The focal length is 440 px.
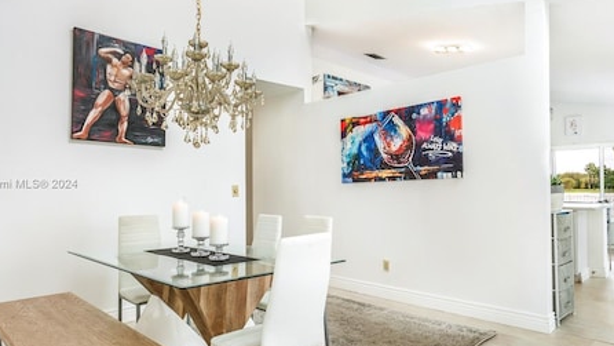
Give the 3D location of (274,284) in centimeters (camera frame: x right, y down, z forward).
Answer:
(-13, 46, 181)

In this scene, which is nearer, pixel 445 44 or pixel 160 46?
pixel 160 46

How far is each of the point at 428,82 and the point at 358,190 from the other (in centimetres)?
132

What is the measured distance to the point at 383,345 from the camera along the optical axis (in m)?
3.03

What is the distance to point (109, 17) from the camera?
12.6 feet

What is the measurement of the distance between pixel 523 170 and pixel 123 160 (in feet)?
10.9

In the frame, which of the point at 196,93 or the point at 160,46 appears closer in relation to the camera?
the point at 196,93

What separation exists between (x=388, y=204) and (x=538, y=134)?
5.13ft

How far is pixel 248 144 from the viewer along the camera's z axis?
20.9 feet

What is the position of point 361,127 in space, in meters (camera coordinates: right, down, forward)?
(0.57, -0.47, 4.47)

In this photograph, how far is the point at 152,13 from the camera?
13.3 ft

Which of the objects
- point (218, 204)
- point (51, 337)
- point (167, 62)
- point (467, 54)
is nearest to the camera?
point (51, 337)

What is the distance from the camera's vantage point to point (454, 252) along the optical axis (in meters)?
3.75

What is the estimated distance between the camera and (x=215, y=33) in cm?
443

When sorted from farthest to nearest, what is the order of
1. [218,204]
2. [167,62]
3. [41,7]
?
[218,204] > [41,7] > [167,62]

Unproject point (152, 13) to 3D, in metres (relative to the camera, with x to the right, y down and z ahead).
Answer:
(-1.37, -1.43, 4.06)

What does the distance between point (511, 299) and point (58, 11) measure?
423 centimetres

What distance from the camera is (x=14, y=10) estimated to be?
3390 millimetres

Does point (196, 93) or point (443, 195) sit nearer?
point (196, 93)

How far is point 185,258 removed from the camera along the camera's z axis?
269 cm

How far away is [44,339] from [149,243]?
4.83 ft

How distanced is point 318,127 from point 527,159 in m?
2.35

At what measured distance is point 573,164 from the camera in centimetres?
793
